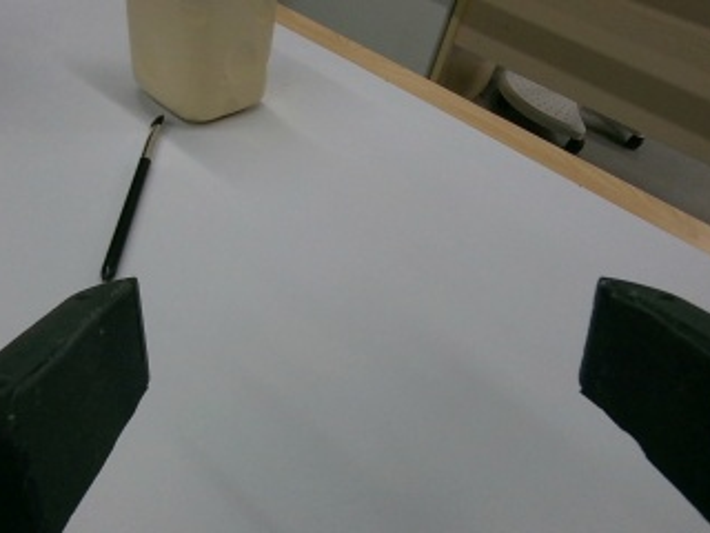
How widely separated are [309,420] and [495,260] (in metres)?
0.171

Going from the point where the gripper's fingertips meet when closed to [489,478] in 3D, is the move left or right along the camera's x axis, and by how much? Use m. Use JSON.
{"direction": "right", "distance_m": 0.058}

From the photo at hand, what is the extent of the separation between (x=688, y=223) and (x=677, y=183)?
170.4cm

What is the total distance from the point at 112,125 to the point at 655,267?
39.7 centimetres

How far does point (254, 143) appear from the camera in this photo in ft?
1.142

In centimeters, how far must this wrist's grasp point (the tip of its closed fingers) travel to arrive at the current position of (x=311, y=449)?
11.7

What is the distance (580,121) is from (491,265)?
1.712 meters

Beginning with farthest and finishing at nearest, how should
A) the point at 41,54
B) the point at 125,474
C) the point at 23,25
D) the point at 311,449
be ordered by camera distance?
the point at 23,25
the point at 41,54
the point at 311,449
the point at 125,474

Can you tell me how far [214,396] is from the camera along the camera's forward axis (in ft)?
0.682

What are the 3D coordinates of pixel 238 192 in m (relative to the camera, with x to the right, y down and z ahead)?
(-0.075, -0.048, 0.306)

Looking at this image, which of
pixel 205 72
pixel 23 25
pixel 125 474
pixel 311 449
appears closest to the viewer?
pixel 125 474

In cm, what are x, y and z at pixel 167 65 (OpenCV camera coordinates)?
(-12.7, -13.6, 31.7)

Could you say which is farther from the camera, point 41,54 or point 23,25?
point 23,25

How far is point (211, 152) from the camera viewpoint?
1.080 feet

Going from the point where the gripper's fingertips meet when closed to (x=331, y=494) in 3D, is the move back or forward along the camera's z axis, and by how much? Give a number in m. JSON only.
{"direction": "forward", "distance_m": 0.080}

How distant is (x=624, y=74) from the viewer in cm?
127.0

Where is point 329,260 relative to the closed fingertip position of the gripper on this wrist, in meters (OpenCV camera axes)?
(-0.016, -0.010, 0.171)

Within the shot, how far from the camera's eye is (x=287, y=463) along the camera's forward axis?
0.197 meters

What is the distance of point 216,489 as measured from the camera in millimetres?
182

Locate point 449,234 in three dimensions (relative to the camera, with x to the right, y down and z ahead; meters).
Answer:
(0.062, -0.022, 0.328)

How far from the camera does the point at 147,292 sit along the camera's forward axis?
23.7 centimetres

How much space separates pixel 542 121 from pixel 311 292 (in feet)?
5.792

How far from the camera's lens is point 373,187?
34.5cm

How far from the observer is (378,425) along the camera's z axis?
219 mm

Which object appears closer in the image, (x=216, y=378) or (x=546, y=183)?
(x=216, y=378)

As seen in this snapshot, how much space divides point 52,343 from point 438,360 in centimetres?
20.9

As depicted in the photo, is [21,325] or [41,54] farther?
[41,54]
